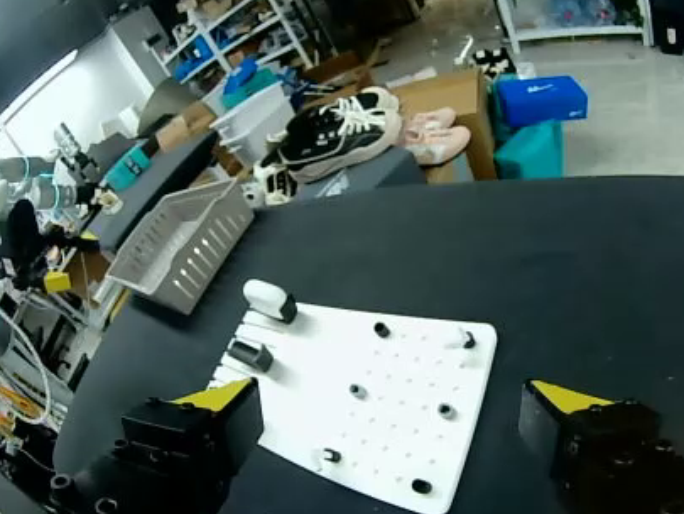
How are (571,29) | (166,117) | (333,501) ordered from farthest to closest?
(166,117), (571,29), (333,501)

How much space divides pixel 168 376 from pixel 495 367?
43.5cm

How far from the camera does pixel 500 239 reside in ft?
1.076

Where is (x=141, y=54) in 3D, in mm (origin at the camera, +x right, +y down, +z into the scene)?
(-2951, -2776, 3863)

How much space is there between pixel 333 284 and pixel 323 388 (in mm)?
130

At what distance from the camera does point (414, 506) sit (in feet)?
0.669

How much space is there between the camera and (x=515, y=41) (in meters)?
2.269

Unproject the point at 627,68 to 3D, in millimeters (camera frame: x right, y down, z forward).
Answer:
(1842, -1282, 1549)

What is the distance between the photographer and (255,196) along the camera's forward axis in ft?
3.755

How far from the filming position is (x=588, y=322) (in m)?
0.228

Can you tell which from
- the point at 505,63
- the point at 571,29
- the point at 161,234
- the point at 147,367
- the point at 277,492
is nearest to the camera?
the point at 277,492

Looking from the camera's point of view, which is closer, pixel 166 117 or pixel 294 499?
pixel 294 499

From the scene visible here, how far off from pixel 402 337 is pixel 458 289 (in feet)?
0.225

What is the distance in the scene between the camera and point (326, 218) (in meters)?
0.504

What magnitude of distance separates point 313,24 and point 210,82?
1.821 meters

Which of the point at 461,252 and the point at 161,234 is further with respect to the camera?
the point at 161,234

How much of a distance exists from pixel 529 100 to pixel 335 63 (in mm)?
2055

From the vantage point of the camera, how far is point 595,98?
1.518 m

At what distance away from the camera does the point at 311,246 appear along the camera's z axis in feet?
1.574

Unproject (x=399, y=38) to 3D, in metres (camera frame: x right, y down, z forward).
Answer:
(0.640, -2.776, 3.863)

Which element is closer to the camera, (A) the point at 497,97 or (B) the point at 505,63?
(A) the point at 497,97

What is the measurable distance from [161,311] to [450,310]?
20.39 inches

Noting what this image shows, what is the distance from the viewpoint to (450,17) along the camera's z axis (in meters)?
3.691
